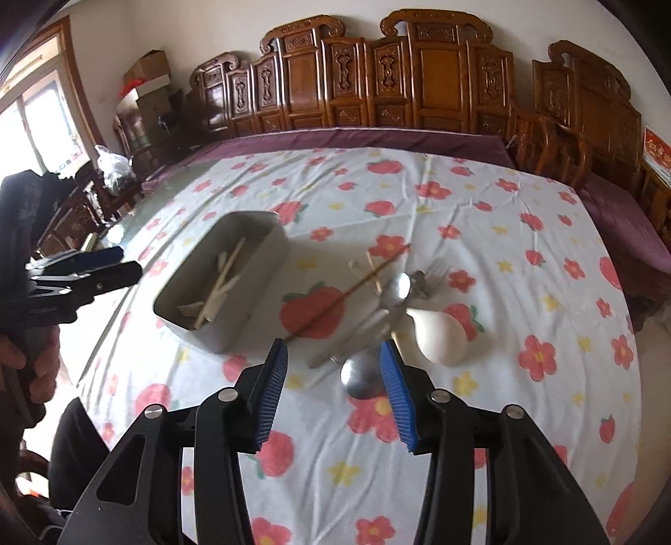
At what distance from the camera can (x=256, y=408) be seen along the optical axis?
0.073 meters

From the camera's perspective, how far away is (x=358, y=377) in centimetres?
23.1

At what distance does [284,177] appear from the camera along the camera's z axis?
559 mm

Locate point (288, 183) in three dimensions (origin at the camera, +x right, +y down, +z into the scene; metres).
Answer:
(-0.099, -0.216, 0.529)

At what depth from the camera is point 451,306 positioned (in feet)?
0.903

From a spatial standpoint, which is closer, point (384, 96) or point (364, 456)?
point (364, 456)

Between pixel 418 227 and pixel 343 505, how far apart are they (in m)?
0.365

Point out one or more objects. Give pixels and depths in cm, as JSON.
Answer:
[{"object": "dark chopstick", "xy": [349, 291], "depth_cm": 30.9}, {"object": "metal fork", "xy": [432, 271], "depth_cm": 31.3}, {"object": "grey metal tray", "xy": [269, 268], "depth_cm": 33.7}, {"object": "white ceramic spoon", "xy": [440, 333], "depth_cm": 23.2}]

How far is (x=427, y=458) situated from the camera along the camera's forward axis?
0.178 metres

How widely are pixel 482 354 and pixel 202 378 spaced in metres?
0.313

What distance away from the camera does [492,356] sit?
225 millimetres

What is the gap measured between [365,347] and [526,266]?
255mm

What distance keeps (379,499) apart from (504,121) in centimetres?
131.0

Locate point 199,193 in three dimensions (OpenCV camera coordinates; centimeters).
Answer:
(-37.2, -24.7, 61.3)

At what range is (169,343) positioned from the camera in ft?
0.992

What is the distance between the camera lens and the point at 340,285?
32.2 cm

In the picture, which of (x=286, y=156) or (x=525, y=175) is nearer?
(x=525, y=175)

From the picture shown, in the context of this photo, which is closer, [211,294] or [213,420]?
[213,420]
